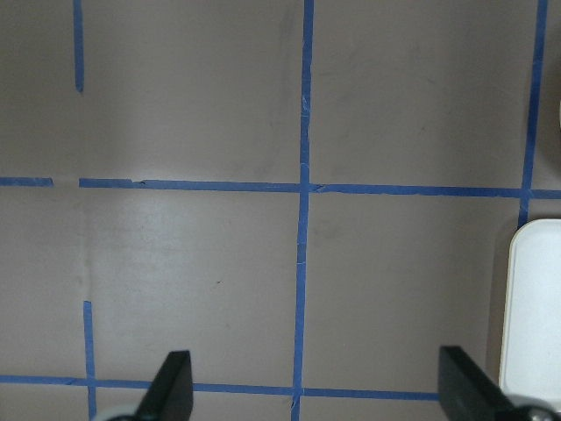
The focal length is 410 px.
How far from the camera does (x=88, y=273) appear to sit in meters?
0.46

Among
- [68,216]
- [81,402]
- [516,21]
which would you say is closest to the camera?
[516,21]

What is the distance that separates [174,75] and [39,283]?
0.29 meters

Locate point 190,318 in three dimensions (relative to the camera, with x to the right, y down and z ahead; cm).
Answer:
(-11.0, 12.8, 46.8)

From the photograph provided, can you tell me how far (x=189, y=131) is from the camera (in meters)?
0.44

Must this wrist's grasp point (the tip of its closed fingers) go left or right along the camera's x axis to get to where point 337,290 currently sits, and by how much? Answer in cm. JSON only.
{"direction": "right", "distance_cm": 4.8}

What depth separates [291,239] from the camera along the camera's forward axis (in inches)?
17.80

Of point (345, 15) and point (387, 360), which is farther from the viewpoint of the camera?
point (387, 360)

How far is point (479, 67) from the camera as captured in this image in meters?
0.42

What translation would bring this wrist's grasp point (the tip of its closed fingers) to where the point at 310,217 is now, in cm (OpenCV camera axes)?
(1.7, -5.0, 28.8)

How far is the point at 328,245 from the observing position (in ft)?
1.48

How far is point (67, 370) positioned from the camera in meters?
0.48

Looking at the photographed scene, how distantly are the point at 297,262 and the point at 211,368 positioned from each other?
164mm

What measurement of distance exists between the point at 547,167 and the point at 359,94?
0.709 feet

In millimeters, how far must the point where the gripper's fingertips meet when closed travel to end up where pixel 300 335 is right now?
319

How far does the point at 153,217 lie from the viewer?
1.486 feet

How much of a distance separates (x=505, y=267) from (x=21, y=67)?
572 mm

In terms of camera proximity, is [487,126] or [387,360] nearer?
[487,126]

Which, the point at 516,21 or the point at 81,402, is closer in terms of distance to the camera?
the point at 516,21

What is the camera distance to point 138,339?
47.4 cm

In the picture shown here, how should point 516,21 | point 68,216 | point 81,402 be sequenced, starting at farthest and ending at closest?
point 81,402, point 68,216, point 516,21

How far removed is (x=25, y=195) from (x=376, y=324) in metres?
0.42

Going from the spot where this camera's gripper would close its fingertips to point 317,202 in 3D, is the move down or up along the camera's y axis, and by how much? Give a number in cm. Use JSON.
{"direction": "up", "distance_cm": 6.6}

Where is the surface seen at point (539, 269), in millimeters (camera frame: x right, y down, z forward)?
(279, 68, 443)

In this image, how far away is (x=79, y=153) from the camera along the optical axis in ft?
1.46

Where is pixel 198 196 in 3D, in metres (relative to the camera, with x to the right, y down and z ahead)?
(-0.097, -0.012, 0.448)

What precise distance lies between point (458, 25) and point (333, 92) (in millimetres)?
144
